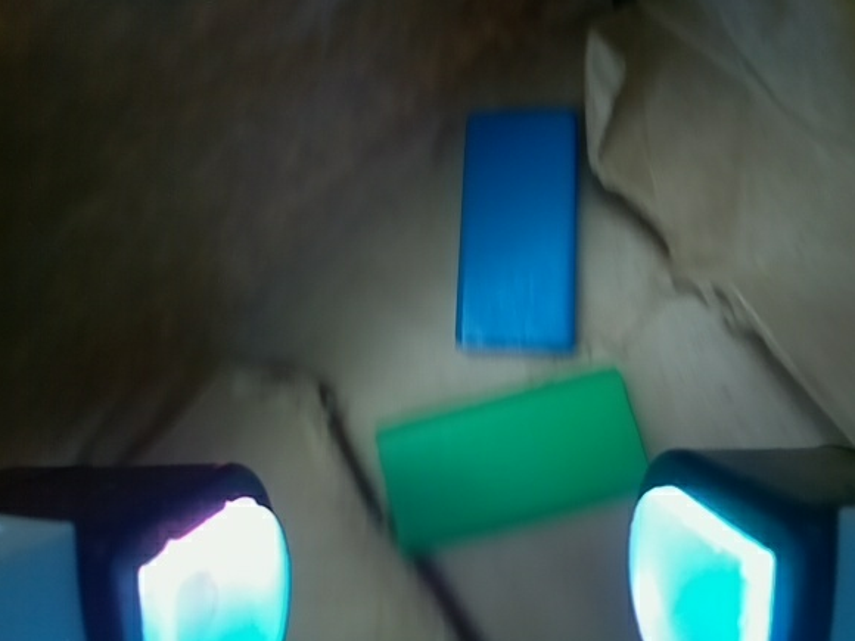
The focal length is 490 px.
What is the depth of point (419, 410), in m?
0.128
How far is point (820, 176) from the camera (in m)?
0.116
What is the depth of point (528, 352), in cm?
12.2
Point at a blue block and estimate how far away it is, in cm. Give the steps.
Location: (516, 288)
Opposite edges: (516, 349), (518, 111)
Span in pixels = sqrt((518 - 516)**2 + (349 - 111)**2) = 238 px
True span ~ 6.3 cm
Depth = focal length * true span / span in pixels = 490 * 6.3 / 238 = 13.0 cm
